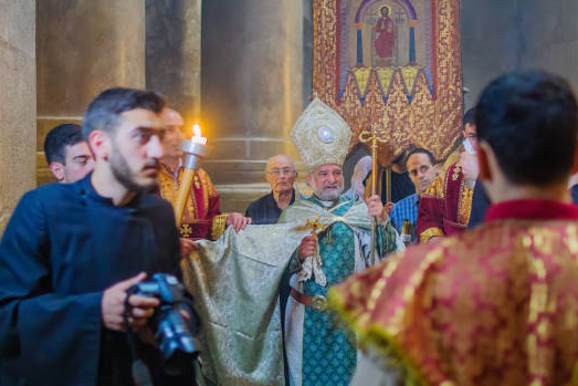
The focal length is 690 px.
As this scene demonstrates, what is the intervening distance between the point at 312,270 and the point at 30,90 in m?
1.95

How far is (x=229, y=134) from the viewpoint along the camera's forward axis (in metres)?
7.34

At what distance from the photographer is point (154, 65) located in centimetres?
812

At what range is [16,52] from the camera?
10.8 feet

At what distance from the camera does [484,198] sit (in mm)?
3218

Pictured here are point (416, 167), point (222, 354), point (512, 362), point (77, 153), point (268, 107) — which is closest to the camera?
point (512, 362)

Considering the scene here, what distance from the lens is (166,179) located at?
4506mm

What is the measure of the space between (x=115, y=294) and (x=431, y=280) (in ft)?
2.72

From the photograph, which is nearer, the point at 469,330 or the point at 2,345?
the point at 469,330

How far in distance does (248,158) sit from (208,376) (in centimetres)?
338

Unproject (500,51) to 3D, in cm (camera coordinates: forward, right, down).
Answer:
(873, 269, -180)

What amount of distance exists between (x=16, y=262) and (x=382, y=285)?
1059 millimetres

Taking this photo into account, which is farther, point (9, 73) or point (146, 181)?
point (9, 73)

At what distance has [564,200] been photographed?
4.71 feet

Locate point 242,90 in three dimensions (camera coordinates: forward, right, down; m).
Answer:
(7.30, -0.49, -1.09)

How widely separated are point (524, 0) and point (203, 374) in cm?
662

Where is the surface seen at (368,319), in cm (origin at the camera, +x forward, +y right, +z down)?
(138, 16, 25)

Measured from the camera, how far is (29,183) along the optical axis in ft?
11.3

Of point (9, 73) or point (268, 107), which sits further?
point (268, 107)

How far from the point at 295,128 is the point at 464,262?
141 inches

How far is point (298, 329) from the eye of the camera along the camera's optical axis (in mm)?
4393

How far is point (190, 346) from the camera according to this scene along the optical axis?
1.62 metres

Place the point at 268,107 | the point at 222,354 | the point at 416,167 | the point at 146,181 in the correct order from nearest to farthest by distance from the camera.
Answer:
1. the point at 146,181
2. the point at 222,354
3. the point at 416,167
4. the point at 268,107
